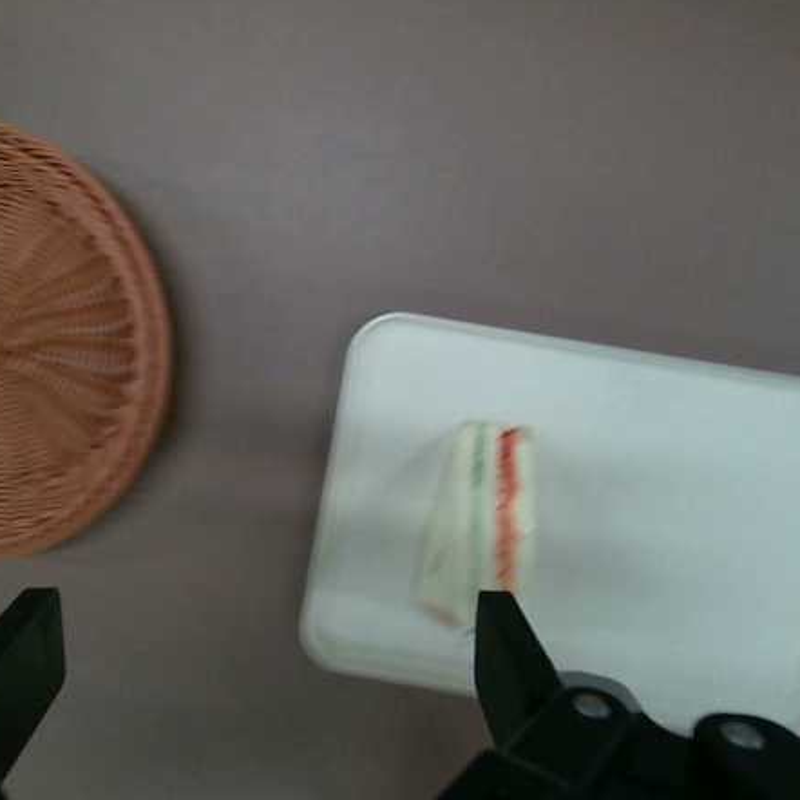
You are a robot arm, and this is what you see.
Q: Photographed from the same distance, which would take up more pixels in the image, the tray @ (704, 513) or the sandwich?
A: the tray
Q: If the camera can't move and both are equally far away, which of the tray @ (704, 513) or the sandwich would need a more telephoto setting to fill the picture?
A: the sandwich
